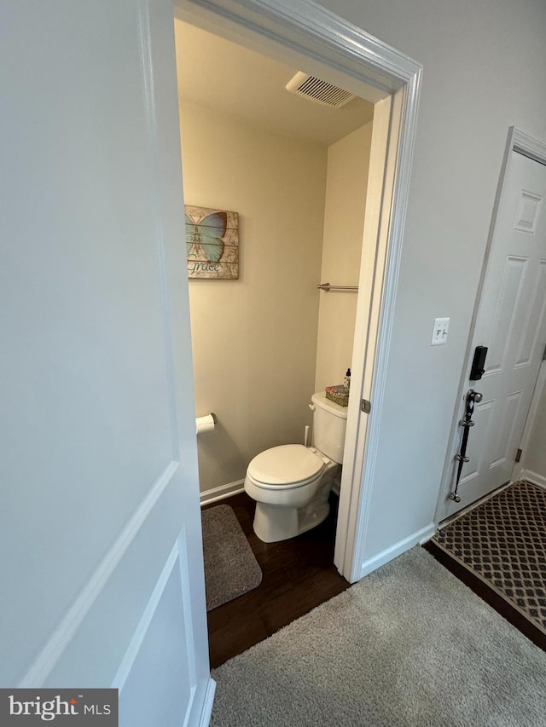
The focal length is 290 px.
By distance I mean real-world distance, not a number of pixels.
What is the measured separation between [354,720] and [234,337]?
169cm

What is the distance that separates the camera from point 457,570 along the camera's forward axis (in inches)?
57.4

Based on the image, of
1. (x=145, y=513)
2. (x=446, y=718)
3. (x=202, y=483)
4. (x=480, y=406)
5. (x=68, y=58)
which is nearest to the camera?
(x=68, y=58)

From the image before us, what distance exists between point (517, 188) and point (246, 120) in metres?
1.38

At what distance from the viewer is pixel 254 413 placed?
202cm

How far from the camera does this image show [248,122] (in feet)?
5.20

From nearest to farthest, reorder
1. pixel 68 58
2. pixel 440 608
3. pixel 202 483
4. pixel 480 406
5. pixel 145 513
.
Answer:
1. pixel 68 58
2. pixel 145 513
3. pixel 440 608
4. pixel 480 406
5. pixel 202 483

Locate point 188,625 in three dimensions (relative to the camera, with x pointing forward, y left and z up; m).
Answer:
(0.77, 0.23, -0.71)

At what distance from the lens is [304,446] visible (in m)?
1.88

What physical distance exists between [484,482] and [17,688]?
2.35 meters

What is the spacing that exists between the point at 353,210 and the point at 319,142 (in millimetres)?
508

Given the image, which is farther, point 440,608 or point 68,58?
point 440,608

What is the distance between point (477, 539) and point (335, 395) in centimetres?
114

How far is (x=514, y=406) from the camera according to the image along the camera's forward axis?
6.04ft

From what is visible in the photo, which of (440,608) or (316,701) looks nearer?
(316,701)

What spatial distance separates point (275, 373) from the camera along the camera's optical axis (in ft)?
6.68

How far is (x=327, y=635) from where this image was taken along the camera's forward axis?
118 centimetres

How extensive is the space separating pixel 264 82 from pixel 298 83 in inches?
6.5

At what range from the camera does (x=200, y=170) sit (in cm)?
153

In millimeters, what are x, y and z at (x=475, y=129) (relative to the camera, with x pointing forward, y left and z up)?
(1062, -752, 870)

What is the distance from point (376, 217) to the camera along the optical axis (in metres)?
1.01

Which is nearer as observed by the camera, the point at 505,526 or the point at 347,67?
the point at 347,67

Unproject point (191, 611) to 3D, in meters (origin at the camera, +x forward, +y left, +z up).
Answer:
(0.80, 0.23, -0.70)
